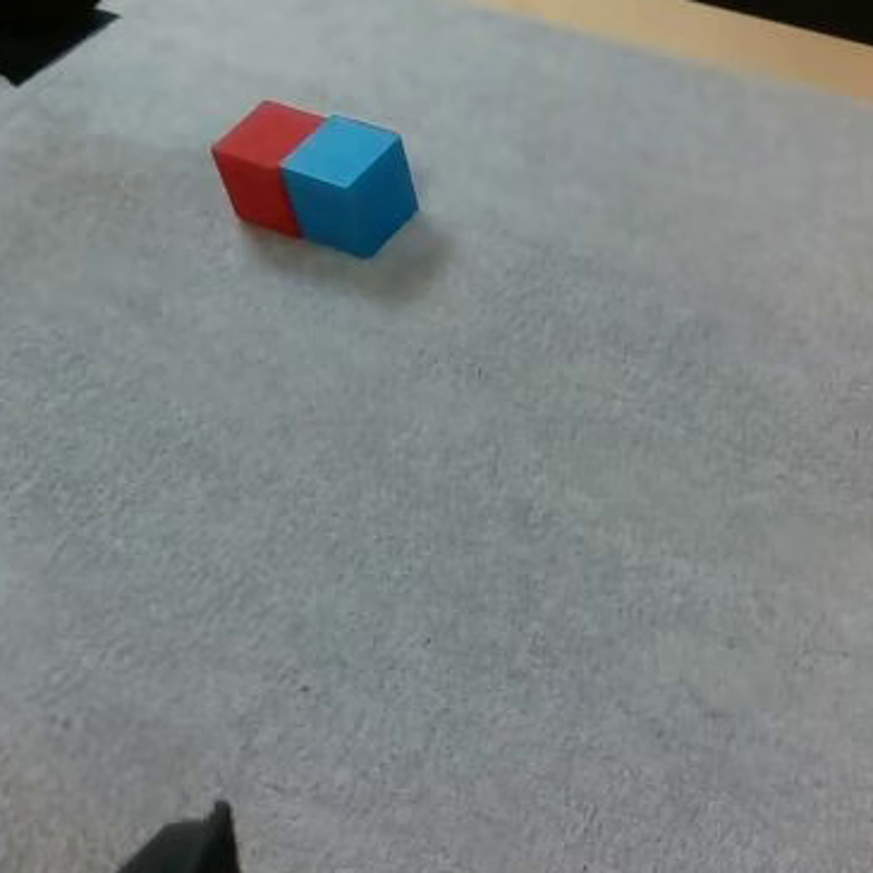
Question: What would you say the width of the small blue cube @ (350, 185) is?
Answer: I'd put it at 6 centimeters.

